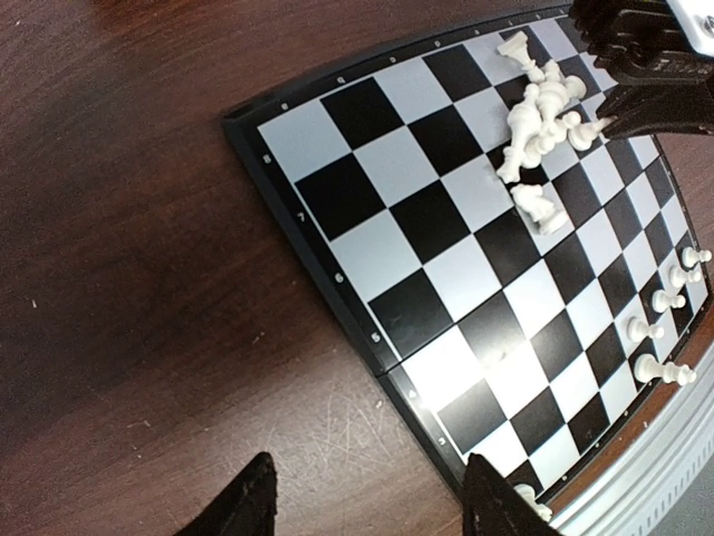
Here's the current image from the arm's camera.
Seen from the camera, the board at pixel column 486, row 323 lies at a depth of 0.18m.
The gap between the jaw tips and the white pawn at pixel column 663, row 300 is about 0.23m.
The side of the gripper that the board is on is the right.
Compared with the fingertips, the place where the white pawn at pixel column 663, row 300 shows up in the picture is higher.
